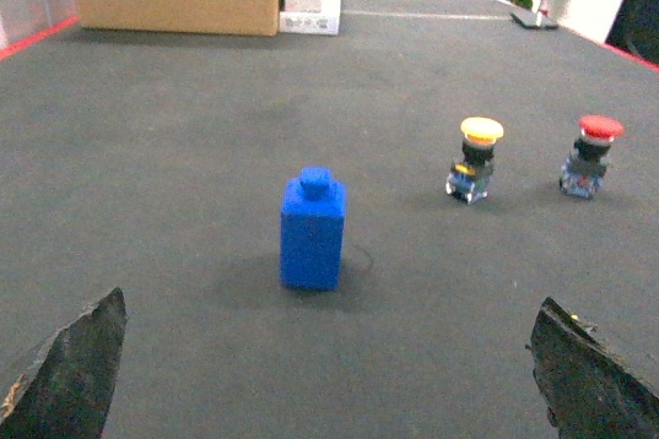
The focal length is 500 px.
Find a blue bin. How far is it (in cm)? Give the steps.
Position in the image: (314, 196)
Edges: (308, 289), (316, 166)
Size in pixels = sqrt((316 - 308)^2 + (289 - 166)^2) = 123 px
Physical size ≈ 9.8 cm
Depth = focal length * physical size / size in pixels = 500 * 9.8 / 123 = 39.8 cm
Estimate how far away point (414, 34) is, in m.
1.20
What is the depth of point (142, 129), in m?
0.66
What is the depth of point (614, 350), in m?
0.08
